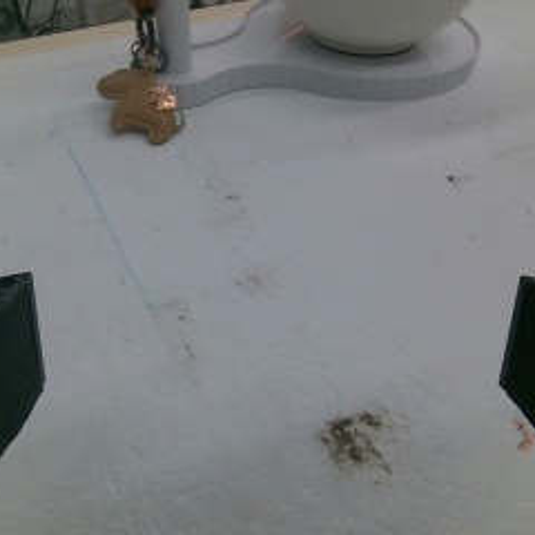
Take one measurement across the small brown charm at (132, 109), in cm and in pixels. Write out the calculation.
Real span ≈ 3.6 cm
Endpoints: (111, 117), (170, 96)
Span in the image = √((170 − 111)² + (117 − 96)²) = 63 px
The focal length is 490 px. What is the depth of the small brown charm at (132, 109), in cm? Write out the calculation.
Depth = focal length × real span / span in the image = 490 × 3.6 / 63 = 28.0 cm
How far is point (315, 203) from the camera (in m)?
0.23
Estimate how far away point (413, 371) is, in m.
0.17
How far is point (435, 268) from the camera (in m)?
0.21
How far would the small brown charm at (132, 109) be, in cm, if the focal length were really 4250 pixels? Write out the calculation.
Depth = focal length × real span / span in the image = 4250 × 3.6 / 63 = 242.9 cm
